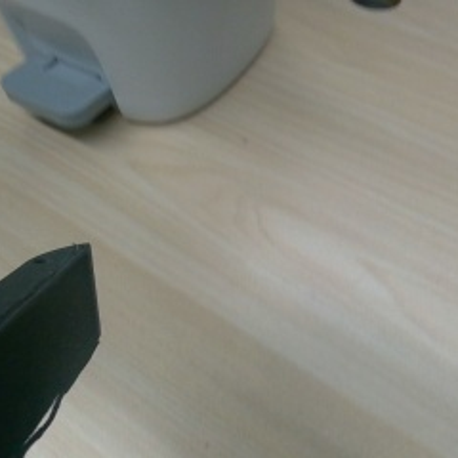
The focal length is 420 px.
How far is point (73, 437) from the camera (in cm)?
18.8
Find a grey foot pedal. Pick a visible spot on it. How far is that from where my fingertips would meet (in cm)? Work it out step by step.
Where the fingertips would meet: pixel (291, 252), depth ≈ 11.2 cm
Grey foot pedal: pixel (62, 90), depth ≈ 26.5 cm
Ahead = object depth - fingertip depth = 26.5 - 11.2 = 15.3 cm
Right of the fingertips ≈ -13.5 cm
Down from the fingertips ≈ -9.5 cm
Total distance = √(ahead² + right² + down²) = √(15.3² + (-13.5)² + (-9.5)²) = 22.5 cm
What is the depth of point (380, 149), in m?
0.281
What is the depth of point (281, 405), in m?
0.197
